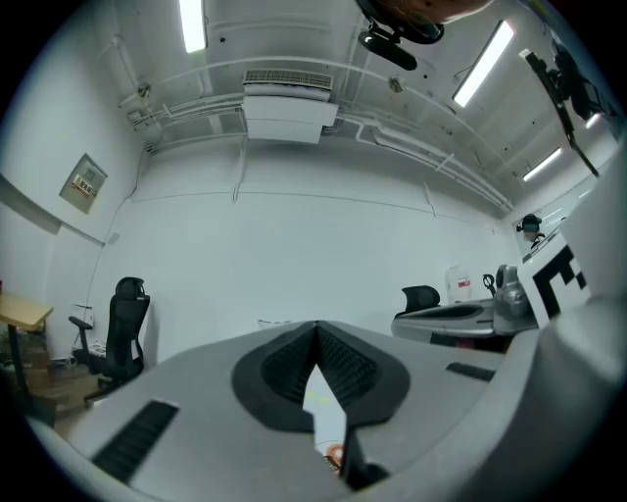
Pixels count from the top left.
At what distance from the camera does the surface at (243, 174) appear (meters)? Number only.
1.183
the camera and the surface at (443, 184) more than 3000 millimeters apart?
no
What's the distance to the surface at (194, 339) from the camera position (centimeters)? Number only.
68.8
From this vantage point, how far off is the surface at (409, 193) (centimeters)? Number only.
147.3
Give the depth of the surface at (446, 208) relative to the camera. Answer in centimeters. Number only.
155.2
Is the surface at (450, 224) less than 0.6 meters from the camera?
no
